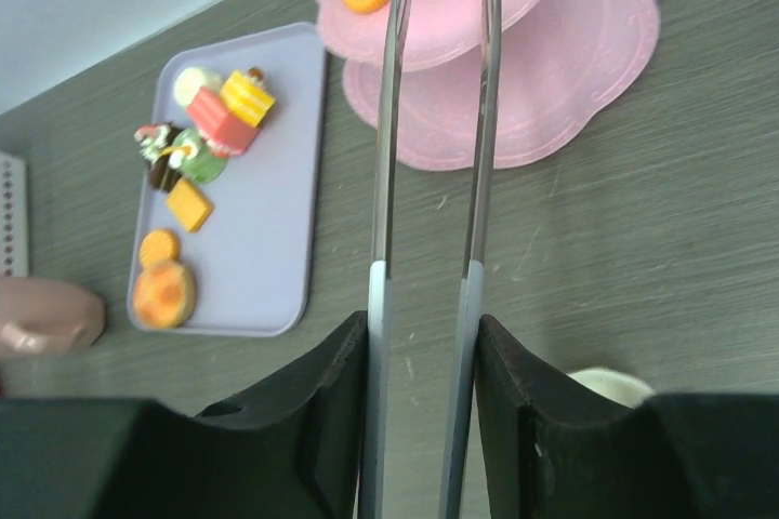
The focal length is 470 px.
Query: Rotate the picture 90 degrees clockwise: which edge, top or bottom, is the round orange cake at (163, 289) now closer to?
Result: Top.
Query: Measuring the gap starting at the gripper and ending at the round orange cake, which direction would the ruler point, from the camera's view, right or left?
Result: Left.
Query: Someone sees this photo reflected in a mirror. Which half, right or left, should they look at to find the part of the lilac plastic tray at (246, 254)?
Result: Right.
